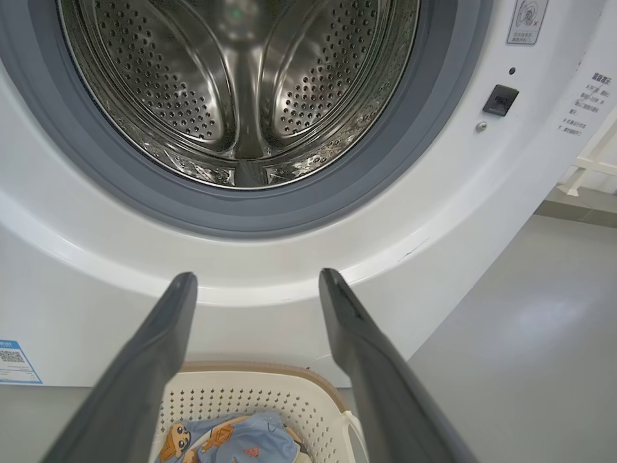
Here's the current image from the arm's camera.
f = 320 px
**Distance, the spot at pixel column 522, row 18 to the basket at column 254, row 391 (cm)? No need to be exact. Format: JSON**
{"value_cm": 40}

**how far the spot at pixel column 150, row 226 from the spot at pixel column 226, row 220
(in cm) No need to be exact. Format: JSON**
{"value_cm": 7}

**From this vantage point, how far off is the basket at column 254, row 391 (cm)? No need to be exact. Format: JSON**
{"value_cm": 35}

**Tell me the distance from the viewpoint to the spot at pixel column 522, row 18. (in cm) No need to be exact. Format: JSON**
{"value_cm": 21}

